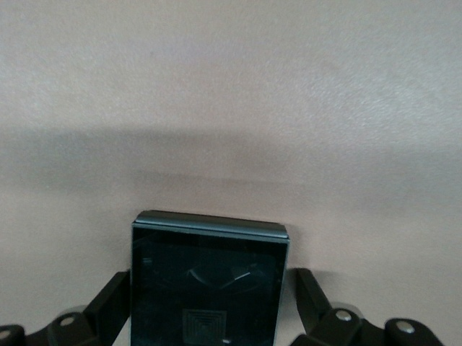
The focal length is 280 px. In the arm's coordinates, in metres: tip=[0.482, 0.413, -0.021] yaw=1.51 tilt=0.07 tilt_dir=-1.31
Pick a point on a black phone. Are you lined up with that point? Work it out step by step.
Black phone: pixel (207, 284)
Going straight down, the gripper lands at: (214, 275)
Offset right in the picture ≈ 0.001 m
Offset up in the picture ≈ 0.012 m, after correcting for the viewing angle (in raw pixels, the point is below the landing spot)
Picture right, in the arm's axes = (cos(yaw), sin(yaw)) = (cos(1.51), sin(1.51)) = (0.061, 0.998)
Picture up, in the arm's axes = (-sin(yaw), cos(yaw)) = (-0.998, 0.061)
Move = offset right · picture right + offset up · picture up = 0.001 · (0.061, 0.998) + 0.012 · (-0.998, 0.061) = (-0.012, 0.002) m
Target = tip + move = (0.482, 0.413) + (-0.012, 0.002) = (0.470, 0.415) m
Distance to move = √((-0.012)² + 0.002²) = 0.012 m
Lined up (within 0.02 m)? 0.012 < 0.02, so yes
